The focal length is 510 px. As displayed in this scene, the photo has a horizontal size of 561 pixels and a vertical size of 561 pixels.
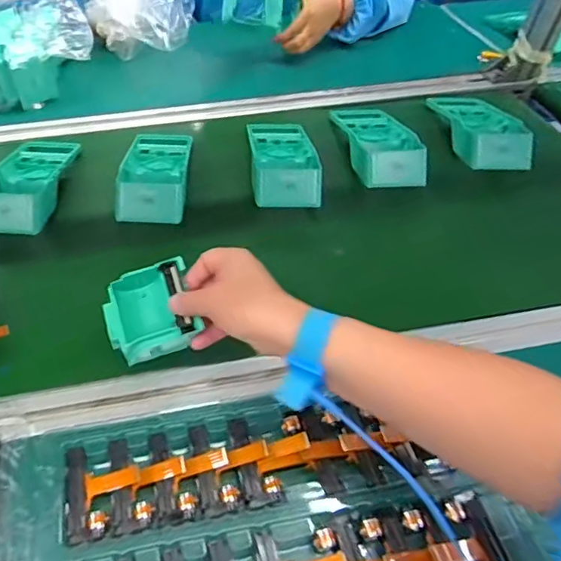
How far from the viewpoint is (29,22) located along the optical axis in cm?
76.4

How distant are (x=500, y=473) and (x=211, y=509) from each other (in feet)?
0.650

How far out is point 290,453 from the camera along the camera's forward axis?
1.439 feet

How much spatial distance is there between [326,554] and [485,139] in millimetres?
552

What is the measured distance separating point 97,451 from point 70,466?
2.3 cm

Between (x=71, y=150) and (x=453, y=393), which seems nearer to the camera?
(x=453, y=393)

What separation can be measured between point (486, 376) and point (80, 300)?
401 mm

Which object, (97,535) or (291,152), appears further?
(291,152)

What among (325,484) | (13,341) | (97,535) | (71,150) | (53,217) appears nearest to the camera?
(97,535)

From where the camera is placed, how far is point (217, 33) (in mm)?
852

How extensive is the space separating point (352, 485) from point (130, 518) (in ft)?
0.561

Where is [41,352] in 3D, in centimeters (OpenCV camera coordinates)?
(-24.2, 7.3, 49.9)

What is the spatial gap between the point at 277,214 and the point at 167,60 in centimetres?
43.0

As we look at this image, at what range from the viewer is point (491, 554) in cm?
41.7

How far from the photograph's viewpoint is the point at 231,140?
0.724 metres

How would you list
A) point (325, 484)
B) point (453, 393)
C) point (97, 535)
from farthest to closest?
point (325, 484) > point (97, 535) > point (453, 393)

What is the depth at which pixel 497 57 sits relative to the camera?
3.108 feet

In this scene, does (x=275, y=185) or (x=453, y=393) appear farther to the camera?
(x=275, y=185)

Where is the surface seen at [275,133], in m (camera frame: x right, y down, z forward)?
(-0.009, -0.215, 0.733)

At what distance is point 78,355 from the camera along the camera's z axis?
50.2 cm

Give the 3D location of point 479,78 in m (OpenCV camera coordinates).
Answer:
(0.339, -0.358, 0.930)

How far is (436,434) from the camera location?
34.9 cm

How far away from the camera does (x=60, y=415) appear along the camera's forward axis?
43.2 cm
